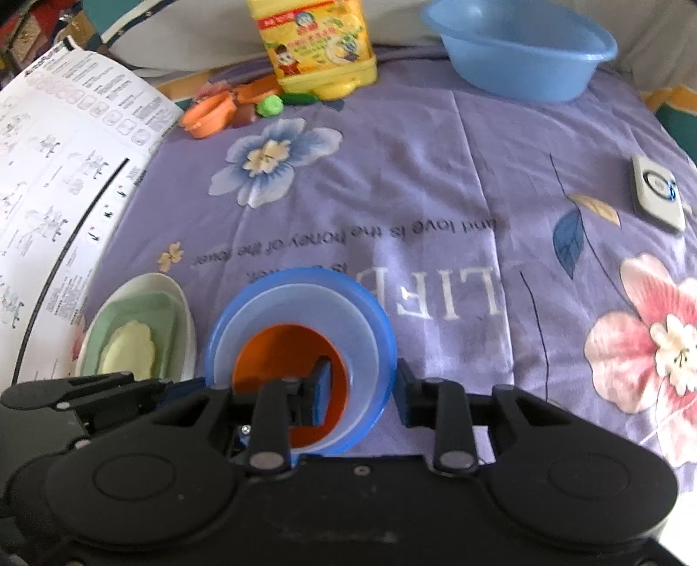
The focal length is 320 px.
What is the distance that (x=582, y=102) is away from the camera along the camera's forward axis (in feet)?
1.011

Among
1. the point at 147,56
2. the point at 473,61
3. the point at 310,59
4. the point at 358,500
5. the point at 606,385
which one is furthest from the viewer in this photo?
the point at 147,56

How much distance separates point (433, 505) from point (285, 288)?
13.3 cm

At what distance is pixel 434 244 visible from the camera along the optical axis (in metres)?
0.245

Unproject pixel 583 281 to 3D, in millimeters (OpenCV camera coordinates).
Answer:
(167, -5, 201)

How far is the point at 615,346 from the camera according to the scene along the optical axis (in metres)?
0.172

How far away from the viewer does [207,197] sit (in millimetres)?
352

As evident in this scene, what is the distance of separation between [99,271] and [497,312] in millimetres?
483

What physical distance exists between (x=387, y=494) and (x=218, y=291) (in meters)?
0.261

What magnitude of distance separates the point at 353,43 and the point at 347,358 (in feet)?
1.386

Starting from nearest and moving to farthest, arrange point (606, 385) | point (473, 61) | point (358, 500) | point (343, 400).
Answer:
point (358, 500) < point (343, 400) < point (606, 385) < point (473, 61)

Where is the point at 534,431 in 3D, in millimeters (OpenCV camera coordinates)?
(40, 33, 62)

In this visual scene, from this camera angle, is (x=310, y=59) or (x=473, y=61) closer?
(x=473, y=61)

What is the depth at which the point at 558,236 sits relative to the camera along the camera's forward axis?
0.730ft

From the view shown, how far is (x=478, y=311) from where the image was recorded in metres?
0.213

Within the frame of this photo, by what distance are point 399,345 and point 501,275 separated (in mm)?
91

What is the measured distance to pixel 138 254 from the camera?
33.7 centimetres

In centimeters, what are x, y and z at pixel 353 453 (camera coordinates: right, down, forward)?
(-0.4, 10.1, 18.0)

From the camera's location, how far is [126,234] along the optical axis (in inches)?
14.49

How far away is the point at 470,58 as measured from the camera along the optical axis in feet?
0.997

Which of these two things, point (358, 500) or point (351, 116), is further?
point (351, 116)

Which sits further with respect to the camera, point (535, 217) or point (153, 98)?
point (153, 98)

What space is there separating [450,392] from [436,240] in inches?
6.90
